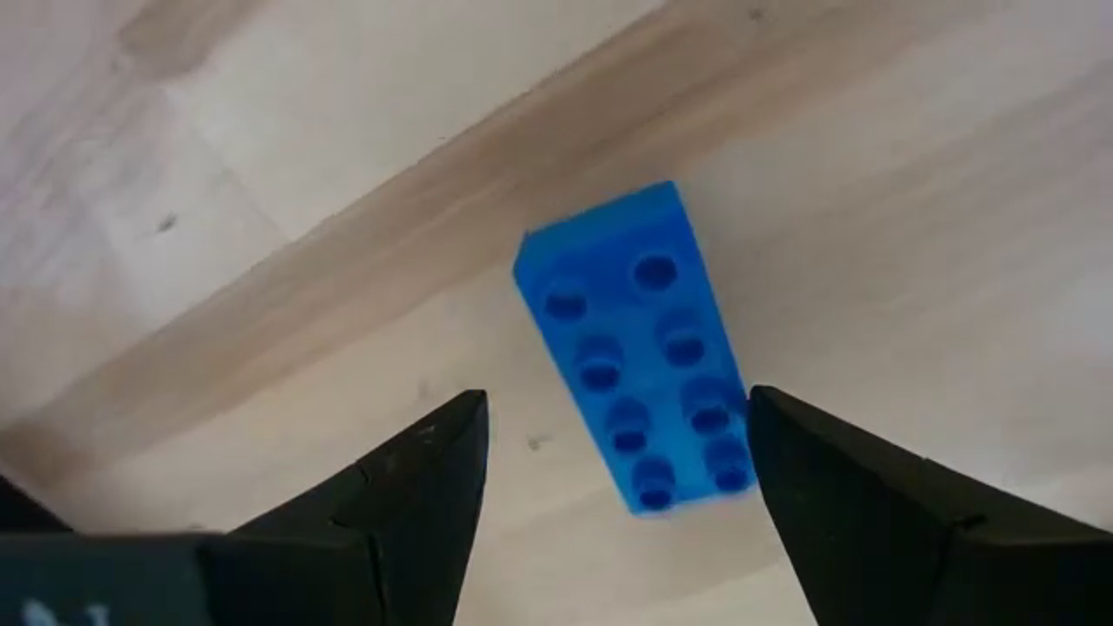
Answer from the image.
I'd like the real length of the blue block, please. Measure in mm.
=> 67mm
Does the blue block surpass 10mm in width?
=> Yes
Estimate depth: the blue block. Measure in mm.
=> 107mm
